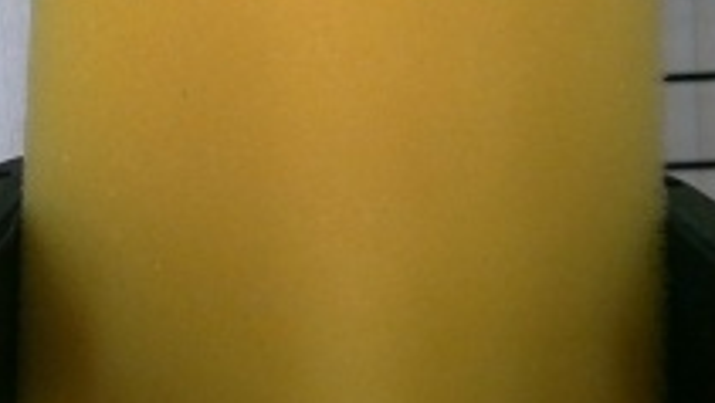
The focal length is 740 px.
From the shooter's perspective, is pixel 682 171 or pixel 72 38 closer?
pixel 72 38

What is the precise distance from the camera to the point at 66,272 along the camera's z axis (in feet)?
0.246

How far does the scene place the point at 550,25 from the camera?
7.9 cm

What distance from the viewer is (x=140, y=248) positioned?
0.243ft

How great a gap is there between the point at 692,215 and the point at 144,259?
6.0 centimetres

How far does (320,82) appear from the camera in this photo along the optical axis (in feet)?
0.246

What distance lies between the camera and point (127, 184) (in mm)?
74

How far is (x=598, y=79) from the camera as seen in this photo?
0.081 meters

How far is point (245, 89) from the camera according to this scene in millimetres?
74

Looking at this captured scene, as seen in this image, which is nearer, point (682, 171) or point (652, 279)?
point (652, 279)

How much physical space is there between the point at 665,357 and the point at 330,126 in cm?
4.5

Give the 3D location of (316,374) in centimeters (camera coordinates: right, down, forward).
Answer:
(-0.4, 1.7, 7.7)

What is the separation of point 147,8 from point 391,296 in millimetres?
39

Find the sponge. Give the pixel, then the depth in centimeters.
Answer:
(343,157), 7.6 centimeters

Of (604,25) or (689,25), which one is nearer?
(604,25)

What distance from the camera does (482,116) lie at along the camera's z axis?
0.078 meters

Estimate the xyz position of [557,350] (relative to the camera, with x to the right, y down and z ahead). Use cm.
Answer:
(2.0, 1.5, 8.1)
